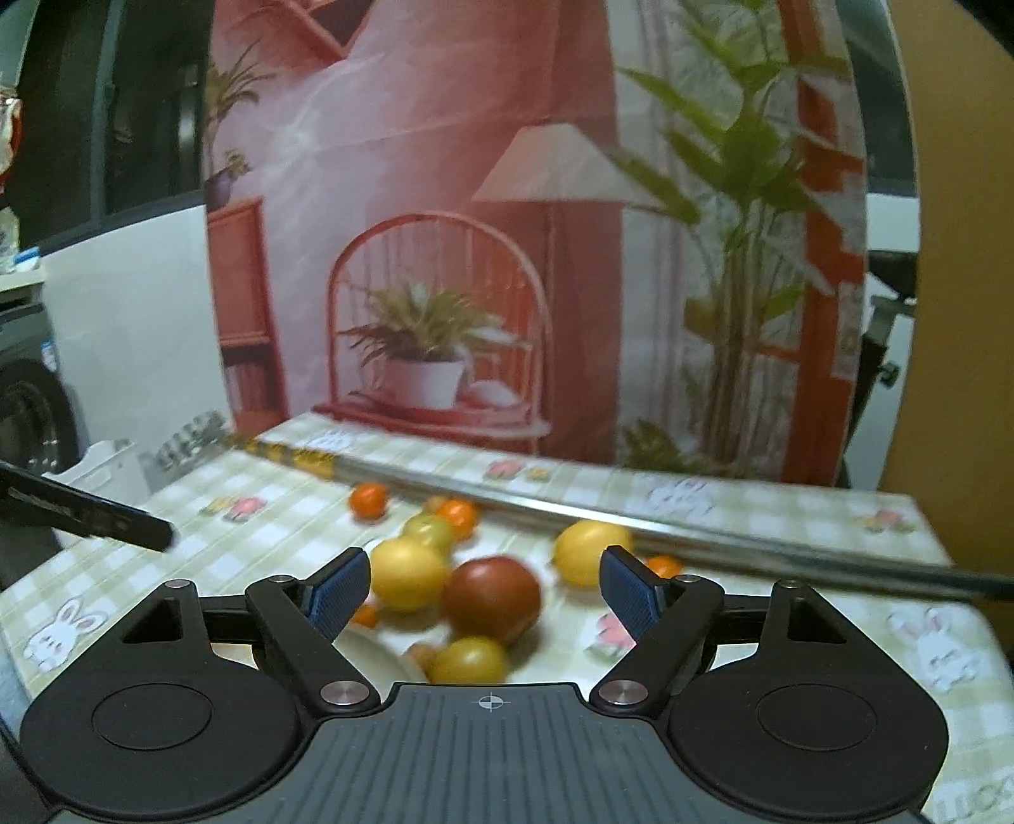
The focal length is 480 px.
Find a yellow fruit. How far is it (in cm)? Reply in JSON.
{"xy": [578, 547], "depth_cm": 34.6}
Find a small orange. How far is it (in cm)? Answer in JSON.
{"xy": [367, 502], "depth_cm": 45.6}
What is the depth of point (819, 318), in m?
0.562
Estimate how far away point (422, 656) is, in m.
0.276
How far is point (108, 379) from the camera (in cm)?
119.1
